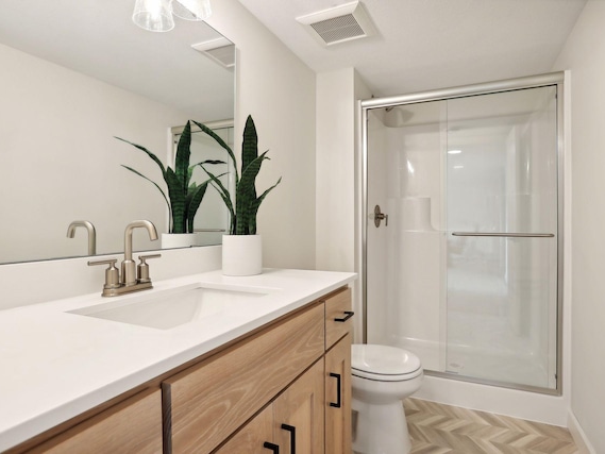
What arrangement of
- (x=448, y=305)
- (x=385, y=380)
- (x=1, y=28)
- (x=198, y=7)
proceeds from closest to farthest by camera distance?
(x=1, y=28) < (x=198, y=7) < (x=385, y=380) < (x=448, y=305)

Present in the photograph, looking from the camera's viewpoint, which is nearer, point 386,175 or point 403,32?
point 403,32

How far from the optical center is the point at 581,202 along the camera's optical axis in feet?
5.63

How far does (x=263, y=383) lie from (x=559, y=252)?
6.25 feet

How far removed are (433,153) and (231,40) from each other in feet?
5.77

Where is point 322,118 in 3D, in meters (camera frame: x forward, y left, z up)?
(2.43, -0.14, 0.74)

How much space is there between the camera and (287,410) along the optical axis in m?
0.89

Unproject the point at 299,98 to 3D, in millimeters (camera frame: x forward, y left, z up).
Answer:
(2214, 19, 797)

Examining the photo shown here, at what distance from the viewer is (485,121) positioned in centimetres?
243

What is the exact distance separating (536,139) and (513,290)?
1.01 metres

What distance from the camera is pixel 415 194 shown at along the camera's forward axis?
277 centimetres

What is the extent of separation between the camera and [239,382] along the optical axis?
0.71m

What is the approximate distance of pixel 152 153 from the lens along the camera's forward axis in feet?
4.08

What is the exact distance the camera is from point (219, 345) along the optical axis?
2.18 feet

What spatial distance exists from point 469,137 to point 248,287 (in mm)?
2072

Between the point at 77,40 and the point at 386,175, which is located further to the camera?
the point at 386,175

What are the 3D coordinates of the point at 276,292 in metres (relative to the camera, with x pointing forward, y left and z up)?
(1.08, 0.08, -0.20)

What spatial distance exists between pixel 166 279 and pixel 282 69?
137 centimetres

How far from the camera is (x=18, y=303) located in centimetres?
88

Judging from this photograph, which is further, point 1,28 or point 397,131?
point 397,131

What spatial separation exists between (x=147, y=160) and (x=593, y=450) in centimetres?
220

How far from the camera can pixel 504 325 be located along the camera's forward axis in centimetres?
244

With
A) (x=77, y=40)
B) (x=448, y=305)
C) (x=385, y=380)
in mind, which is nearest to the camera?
(x=77, y=40)
